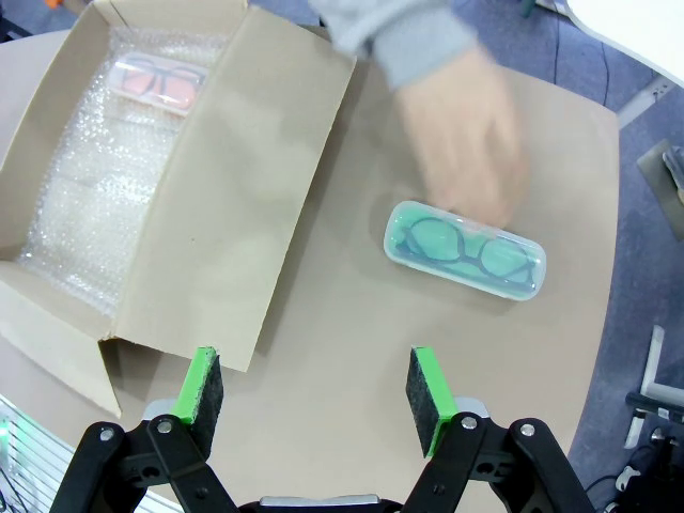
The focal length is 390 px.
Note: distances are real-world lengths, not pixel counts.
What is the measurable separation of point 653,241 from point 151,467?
1793 mm

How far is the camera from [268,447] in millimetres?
365

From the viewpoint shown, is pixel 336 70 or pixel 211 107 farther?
pixel 336 70

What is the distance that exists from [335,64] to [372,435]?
14.87 inches

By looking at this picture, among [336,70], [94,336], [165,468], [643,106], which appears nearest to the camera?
[165,468]

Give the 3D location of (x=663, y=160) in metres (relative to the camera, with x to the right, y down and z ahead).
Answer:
(1.461, -0.469, 1.284)

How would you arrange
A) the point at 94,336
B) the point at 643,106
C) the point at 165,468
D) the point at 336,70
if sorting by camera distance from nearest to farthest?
1. the point at 165,468
2. the point at 94,336
3. the point at 336,70
4. the point at 643,106

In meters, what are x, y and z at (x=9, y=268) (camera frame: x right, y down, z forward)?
(-0.399, 0.006, 0.338)

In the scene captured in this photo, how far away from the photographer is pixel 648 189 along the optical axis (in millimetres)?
1275

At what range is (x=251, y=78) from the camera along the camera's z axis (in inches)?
12.84

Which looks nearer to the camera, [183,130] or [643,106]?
[183,130]

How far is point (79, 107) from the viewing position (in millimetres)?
408

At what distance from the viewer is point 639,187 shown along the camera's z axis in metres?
1.278

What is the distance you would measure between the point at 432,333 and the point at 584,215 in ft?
0.725

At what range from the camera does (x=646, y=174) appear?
50.47 inches

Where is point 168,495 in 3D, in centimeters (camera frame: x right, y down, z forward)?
(-20.3, 27.0, 36.1)

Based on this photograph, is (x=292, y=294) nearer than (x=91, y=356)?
No

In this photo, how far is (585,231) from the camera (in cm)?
37.2

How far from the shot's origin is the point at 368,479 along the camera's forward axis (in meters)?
0.355

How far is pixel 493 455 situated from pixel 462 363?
292mm

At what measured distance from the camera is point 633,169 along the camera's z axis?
128.8 cm

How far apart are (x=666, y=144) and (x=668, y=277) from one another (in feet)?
2.071

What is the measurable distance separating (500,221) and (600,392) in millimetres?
1290
